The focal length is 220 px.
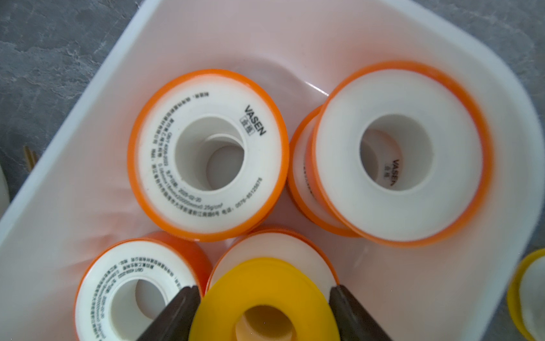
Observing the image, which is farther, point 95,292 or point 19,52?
point 19,52

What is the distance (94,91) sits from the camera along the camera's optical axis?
0.083 meters

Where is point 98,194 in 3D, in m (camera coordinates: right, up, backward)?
(-0.089, -0.011, -0.106)

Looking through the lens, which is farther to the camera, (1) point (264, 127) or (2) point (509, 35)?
(2) point (509, 35)

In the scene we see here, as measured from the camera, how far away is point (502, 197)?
0.084 metres

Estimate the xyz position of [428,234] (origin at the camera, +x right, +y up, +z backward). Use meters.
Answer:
(0.062, -0.024, -0.088)

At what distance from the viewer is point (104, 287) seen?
11.1cm

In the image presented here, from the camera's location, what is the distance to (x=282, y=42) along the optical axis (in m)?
0.126

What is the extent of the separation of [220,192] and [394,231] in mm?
72

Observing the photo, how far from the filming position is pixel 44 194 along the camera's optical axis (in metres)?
0.083

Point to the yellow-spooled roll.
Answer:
(264, 316)

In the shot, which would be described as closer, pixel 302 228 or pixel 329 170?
pixel 329 170

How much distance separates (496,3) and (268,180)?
202mm

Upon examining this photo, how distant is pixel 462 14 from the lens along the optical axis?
156 millimetres

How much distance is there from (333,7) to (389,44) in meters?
0.029

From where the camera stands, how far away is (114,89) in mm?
87

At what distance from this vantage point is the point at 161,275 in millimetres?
112

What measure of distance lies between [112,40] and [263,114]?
146 millimetres
